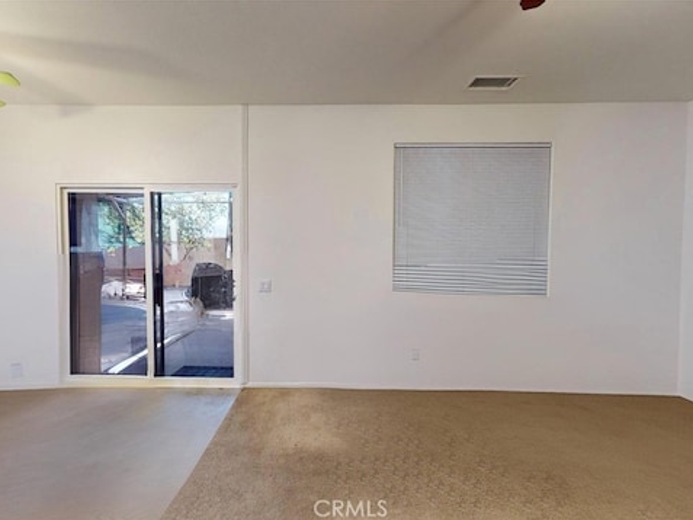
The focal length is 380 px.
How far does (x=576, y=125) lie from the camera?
148 inches

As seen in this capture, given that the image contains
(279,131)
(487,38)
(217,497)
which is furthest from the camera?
(279,131)

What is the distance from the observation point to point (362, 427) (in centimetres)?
298

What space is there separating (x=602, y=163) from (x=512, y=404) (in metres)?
2.45

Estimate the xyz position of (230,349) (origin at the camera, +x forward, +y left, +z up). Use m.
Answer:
(3.81, 1.21, -0.93)

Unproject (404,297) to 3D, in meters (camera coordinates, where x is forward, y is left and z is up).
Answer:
(3.80, -0.57, -0.37)

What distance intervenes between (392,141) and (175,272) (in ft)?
8.43

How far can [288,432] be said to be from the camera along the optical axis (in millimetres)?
2866

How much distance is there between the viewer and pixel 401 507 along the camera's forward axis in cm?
210

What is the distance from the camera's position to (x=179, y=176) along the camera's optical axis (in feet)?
11.9

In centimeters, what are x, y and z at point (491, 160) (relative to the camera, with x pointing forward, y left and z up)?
(380, -142, 98)

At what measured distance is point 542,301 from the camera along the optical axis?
3818 millimetres

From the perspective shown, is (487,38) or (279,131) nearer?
(487,38)

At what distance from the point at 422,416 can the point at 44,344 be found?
12.2ft

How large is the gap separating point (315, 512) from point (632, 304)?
11.6 feet

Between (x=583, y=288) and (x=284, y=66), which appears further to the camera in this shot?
(x=583, y=288)

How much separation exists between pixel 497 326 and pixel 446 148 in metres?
1.83

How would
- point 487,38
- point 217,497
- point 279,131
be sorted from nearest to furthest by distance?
point 217,497 < point 487,38 < point 279,131

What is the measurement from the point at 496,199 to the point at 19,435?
14.9 feet

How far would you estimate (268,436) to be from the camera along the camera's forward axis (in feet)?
9.15

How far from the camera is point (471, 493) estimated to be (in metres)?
2.25

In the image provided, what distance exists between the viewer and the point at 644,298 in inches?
150

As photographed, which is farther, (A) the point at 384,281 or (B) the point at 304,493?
(A) the point at 384,281
